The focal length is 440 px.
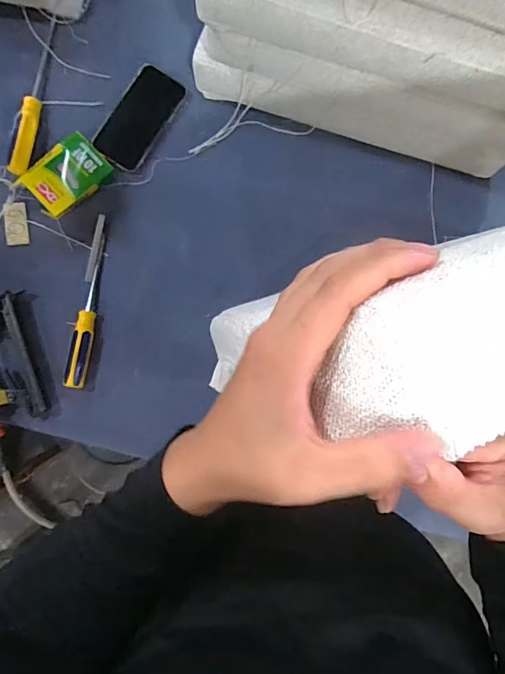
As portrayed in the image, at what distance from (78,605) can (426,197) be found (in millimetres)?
729

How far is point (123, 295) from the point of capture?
2.207 ft

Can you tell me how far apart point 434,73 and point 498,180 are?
0.993 ft

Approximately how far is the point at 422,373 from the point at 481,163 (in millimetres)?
641

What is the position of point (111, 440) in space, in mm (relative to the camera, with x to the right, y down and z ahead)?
(-216, 160, 677)

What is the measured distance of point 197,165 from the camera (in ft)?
2.242

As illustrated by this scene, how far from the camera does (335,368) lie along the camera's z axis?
0.233 meters

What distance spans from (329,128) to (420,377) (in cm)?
58.9

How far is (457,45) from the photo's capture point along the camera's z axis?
0.489 metres

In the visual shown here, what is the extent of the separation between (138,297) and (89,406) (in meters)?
0.180

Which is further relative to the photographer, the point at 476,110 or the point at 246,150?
the point at 246,150

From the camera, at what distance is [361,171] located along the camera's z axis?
2.387 feet

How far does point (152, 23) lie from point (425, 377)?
30.20 inches

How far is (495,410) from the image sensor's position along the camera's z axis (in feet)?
0.684

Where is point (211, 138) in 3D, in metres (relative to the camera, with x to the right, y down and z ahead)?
(-0.063, -0.309, 0.685)

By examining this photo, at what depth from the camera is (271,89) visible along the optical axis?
0.630 metres

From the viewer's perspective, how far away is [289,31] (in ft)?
1.697

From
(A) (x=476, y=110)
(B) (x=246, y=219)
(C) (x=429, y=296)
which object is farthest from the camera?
(B) (x=246, y=219)

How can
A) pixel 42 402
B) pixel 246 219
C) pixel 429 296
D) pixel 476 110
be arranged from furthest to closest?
pixel 246 219 → pixel 42 402 → pixel 476 110 → pixel 429 296

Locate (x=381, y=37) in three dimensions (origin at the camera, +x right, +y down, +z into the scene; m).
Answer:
(0.145, -0.337, 0.497)

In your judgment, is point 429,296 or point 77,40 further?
point 77,40

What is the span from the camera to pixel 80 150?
2.120ft

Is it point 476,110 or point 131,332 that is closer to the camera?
point 476,110
